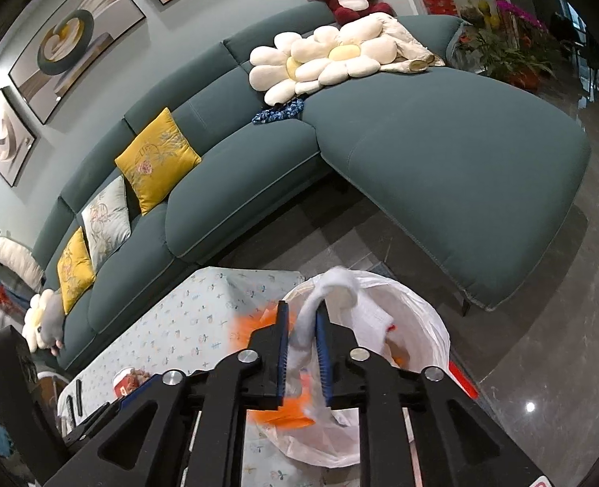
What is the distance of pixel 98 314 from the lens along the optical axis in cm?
86.7

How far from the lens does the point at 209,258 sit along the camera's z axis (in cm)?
96.4

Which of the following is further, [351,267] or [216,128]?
[216,128]

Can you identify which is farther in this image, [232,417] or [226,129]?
[226,129]

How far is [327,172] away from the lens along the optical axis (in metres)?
0.94

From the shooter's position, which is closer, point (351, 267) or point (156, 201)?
point (351, 267)

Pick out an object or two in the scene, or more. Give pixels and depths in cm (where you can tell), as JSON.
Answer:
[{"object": "white tissue", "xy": [336, 289]}, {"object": "bin", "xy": [423, 303], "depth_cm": 25.4}, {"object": "orange wrapper", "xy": [281, 413]}]

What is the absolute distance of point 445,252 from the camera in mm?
405

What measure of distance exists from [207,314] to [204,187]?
604mm

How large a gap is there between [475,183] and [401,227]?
201 millimetres

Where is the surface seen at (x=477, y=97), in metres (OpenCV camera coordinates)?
(0.538, -0.445, 0.494)

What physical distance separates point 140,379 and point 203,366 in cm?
18.7

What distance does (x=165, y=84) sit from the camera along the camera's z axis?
1007 mm

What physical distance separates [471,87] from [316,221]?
0.86 metres

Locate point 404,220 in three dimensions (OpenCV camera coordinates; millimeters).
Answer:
(233, -52, 508)

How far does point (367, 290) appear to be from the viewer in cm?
31.0

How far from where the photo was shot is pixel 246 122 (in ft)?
3.75

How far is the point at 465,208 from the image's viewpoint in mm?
387
